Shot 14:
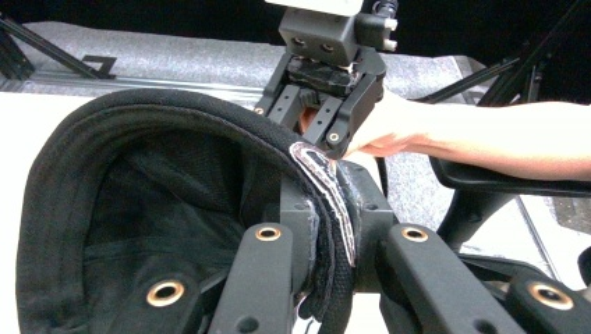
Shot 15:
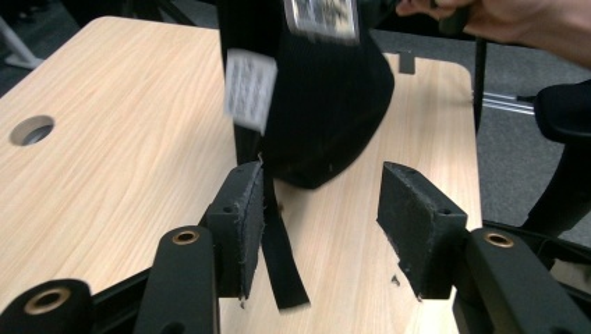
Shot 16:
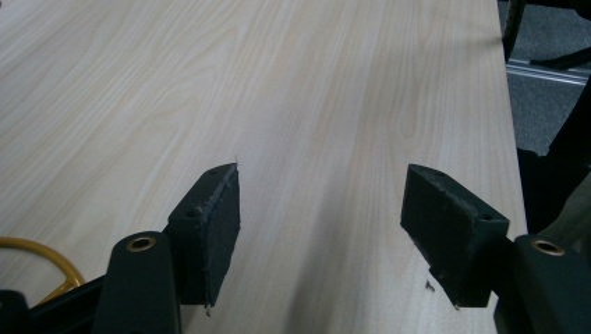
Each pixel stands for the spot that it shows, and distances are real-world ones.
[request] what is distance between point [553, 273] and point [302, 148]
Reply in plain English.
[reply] Roughly 6.2 in in a straight line.
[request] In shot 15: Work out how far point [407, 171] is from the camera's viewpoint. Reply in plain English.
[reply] Around 3.7 in.
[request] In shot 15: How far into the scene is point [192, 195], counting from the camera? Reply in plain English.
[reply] I'd say 12.2 in.
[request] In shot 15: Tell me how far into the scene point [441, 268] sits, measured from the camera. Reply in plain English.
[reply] It's roughly 3.0 in from the lens.
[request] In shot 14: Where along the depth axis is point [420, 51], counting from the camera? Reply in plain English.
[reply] Around 57.9 in.
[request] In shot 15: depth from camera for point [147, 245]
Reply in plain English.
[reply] It's about 11.1 in away.
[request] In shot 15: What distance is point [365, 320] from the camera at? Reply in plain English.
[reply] I'd say 9.6 in.
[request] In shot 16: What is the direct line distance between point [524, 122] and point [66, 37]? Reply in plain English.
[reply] Best guess: 51.9 in.
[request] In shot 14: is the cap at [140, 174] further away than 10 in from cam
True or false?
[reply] false
